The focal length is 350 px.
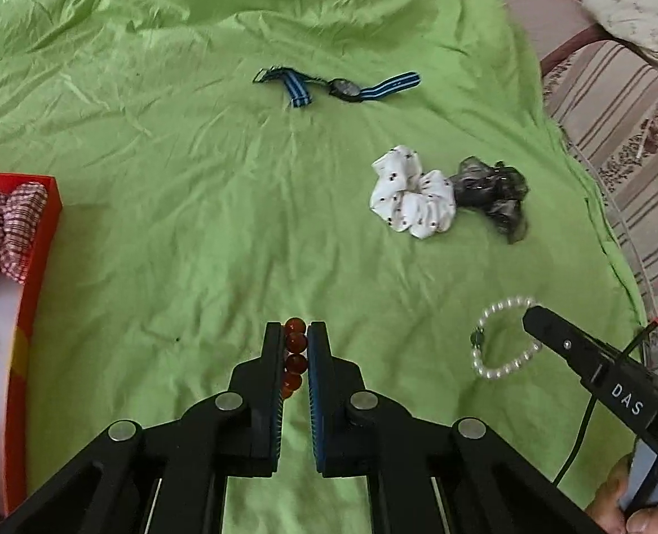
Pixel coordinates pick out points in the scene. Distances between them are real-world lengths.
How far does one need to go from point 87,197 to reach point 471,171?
1.200 feet

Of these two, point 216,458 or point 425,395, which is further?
point 425,395

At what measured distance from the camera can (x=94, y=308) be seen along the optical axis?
17.7 centimetres

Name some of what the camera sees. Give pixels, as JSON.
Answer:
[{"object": "amber bead bracelet", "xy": [292, 360]}]

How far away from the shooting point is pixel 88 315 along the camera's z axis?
0.571 feet

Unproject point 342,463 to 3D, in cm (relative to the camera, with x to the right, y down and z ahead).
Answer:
(0.4, 4.3, 6.8)

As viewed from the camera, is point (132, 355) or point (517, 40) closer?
point (132, 355)

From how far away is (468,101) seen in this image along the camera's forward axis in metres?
0.43

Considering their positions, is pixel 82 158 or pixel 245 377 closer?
pixel 245 377

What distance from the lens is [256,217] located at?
25.4cm

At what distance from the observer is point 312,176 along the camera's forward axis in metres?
0.30

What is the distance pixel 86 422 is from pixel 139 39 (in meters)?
0.43

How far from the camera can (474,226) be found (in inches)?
13.39

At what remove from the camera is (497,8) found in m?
0.41

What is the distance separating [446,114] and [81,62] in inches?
19.13

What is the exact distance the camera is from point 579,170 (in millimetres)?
488

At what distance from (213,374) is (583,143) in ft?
2.23

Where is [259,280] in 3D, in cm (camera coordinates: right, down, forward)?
(-4.7, 1.0, 23.1)
